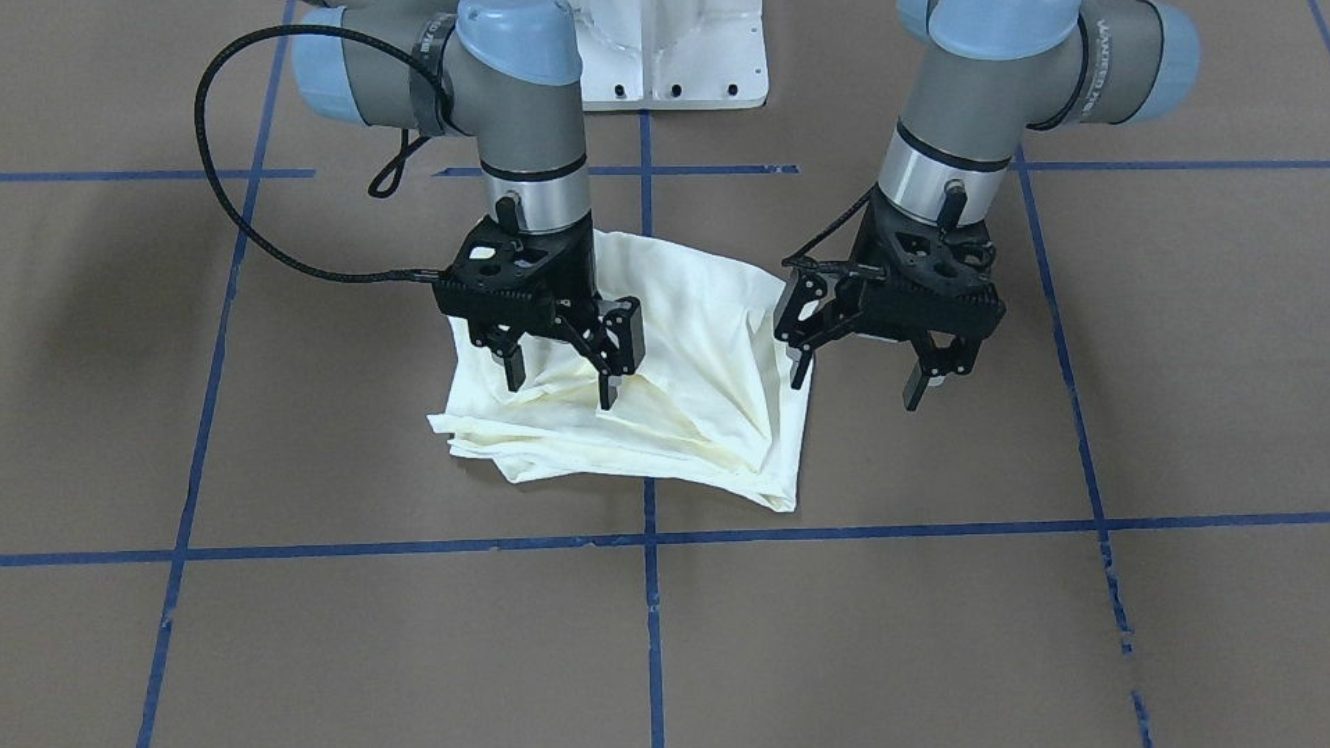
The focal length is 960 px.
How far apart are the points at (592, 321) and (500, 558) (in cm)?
22.4
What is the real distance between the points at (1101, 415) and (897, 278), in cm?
43.1
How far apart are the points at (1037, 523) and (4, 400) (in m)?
0.929
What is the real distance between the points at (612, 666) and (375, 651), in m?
0.194
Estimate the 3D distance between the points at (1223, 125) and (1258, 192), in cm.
9.6
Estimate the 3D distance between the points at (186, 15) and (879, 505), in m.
0.923
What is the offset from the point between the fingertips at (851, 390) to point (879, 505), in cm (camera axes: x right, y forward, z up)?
4.0, 10.9, -10.0
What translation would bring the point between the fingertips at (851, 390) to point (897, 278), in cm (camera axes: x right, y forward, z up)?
0.3, -17.3, 6.3
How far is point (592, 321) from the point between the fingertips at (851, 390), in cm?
21.1
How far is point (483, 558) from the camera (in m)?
0.816
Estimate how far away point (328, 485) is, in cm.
84.3
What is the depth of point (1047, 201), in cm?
101.0
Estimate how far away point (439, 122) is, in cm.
64.6
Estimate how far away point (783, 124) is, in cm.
102.9
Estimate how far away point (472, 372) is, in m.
0.885
